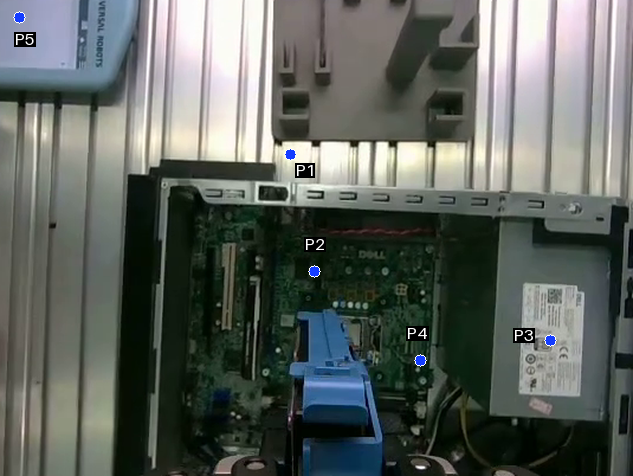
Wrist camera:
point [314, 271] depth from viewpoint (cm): 47
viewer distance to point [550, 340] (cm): 33
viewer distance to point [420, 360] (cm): 47
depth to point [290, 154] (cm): 49
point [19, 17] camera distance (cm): 47
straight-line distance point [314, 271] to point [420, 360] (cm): 14
